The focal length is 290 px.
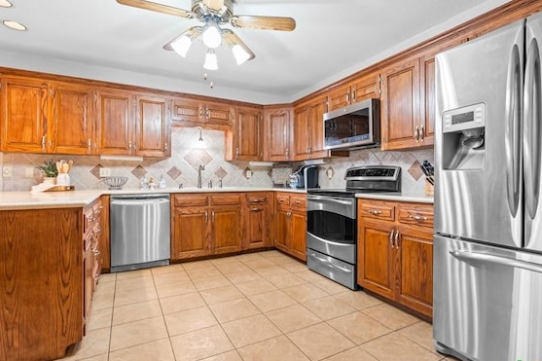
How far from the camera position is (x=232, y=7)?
7.35ft

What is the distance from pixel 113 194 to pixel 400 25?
3.39 meters

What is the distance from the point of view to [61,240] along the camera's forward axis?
176 centimetres

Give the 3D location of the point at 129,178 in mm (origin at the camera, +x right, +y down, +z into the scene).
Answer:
(-1863, -26, 3931)

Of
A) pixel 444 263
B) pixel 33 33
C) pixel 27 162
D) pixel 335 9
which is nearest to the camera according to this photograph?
pixel 444 263

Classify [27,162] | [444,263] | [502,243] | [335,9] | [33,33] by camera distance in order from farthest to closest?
1. [27,162]
2. [33,33]
3. [335,9]
4. [444,263]
5. [502,243]

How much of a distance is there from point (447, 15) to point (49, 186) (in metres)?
4.07

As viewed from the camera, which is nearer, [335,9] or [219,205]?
[335,9]

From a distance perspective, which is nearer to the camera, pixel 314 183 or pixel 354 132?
pixel 354 132

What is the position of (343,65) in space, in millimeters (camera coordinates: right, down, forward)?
(892, -1414, 3516)

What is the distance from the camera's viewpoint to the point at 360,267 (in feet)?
8.69

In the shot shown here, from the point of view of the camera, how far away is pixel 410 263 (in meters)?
2.18

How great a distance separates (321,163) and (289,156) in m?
0.51

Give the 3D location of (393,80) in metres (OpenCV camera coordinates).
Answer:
(1.18, -0.96, 2.72)

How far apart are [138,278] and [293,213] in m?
1.90

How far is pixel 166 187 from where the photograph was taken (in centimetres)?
413

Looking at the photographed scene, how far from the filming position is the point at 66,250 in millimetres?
1762

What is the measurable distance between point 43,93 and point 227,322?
3167mm

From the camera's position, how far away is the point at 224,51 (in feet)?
10.4

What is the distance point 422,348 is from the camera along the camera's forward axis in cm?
176

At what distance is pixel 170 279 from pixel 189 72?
256 cm

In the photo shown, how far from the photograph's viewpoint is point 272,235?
4166 millimetres

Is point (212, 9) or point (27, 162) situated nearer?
point (212, 9)
